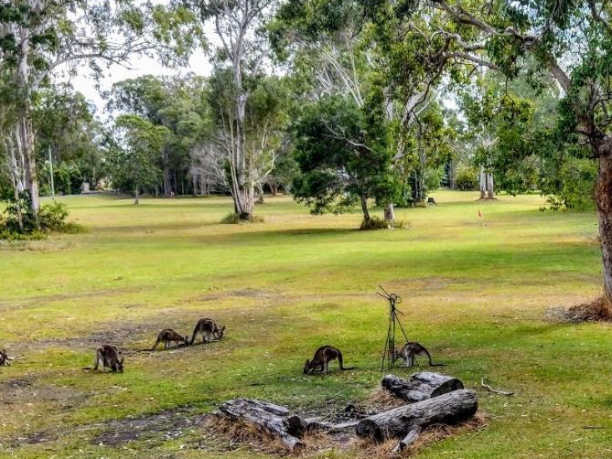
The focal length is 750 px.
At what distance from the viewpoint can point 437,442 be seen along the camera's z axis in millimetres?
7104

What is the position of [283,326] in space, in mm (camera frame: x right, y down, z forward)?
(-410, 1794, 13868)

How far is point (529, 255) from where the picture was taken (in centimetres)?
2409

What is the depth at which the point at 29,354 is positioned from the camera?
1228 centimetres

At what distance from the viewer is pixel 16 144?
144ft

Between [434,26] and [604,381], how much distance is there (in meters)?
9.03

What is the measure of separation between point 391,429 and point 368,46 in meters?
12.4

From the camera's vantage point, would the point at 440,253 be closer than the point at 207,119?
Yes

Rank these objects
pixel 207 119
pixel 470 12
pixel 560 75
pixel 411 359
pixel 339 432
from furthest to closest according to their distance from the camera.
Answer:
1. pixel 207 119
2. pixel 470 12
3. pixel 560 75
4. pixel 411 359
5. pixel 339 432

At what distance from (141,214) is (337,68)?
24.2m

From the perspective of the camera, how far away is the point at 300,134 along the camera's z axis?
118 ft

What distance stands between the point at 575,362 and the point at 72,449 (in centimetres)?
641

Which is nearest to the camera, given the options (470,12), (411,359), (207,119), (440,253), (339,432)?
(339,432)

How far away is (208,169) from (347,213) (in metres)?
26.5

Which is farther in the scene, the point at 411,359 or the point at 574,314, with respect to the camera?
the point at 574,314

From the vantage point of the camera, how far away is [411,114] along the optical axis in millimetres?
15347

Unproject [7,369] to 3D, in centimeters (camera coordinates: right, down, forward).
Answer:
(-431, 204, 1114)

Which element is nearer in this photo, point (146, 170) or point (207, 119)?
point (207, 119)

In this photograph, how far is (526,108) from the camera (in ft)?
46.6

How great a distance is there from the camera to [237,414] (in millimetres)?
7664

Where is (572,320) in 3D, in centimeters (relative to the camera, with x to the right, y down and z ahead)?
(465, 159, 1290)

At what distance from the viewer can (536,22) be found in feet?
36.3

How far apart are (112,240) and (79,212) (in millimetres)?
26626
